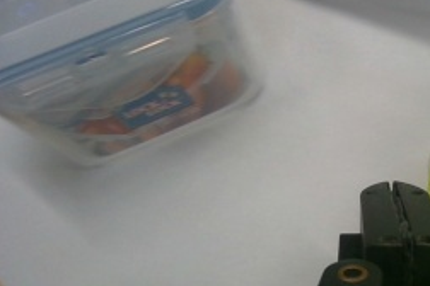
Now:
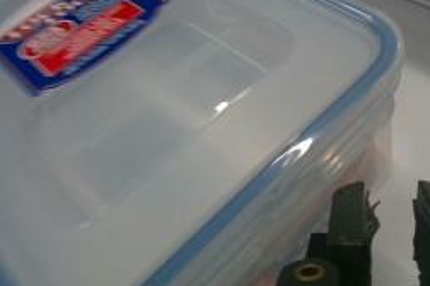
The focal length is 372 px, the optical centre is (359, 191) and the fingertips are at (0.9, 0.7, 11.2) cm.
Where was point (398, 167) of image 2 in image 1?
[267, 92]
